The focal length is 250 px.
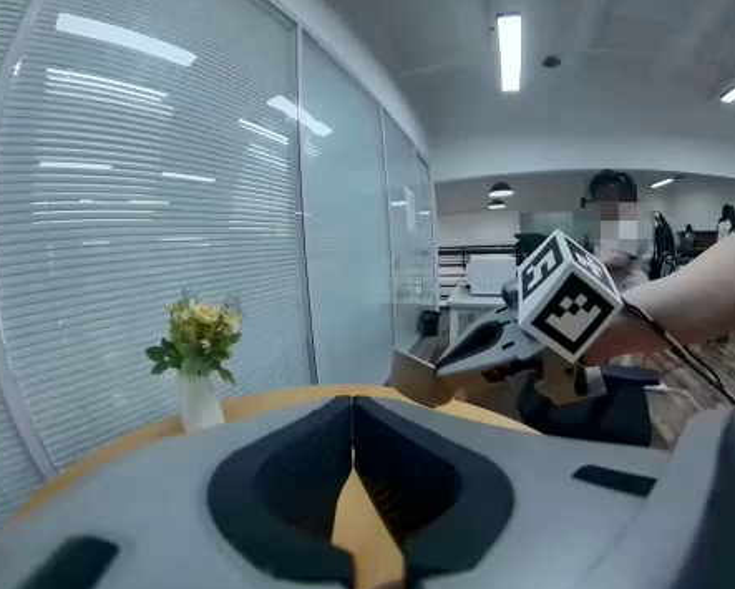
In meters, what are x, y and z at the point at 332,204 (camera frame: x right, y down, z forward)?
(-0.186, -0.486, 1.288)

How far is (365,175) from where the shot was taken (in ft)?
5.329

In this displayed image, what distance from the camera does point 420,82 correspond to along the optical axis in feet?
8.162

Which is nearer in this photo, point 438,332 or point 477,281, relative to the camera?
point 477,281

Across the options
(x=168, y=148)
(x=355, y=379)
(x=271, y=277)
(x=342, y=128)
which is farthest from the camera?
(x=355, y=379)

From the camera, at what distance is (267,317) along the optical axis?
941mm

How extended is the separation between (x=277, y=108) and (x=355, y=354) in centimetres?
141.7

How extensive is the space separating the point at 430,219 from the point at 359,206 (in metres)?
2.122

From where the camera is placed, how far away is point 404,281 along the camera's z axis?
93.81 inches

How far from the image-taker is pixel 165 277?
0.574m

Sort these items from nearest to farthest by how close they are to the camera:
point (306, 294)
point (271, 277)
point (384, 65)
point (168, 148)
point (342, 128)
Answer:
point (168, 148), point (271, 277), point (306, 294), point (342, 128), point (384, 65)

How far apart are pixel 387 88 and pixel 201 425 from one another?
2.727m

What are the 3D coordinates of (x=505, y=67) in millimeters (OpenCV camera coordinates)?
(1364, -2111, 1683)

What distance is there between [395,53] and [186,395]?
3253 mm

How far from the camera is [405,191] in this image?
7.904 ft

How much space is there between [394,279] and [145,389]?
1859 mm

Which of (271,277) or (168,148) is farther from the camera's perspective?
(271,277)

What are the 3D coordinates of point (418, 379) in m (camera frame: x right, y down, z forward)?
(0.063, 0.103, 0.297)

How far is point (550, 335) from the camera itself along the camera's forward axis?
0.176m

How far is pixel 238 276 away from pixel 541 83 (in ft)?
13.590

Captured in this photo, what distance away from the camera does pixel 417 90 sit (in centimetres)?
260.1

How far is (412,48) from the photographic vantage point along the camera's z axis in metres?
1.983
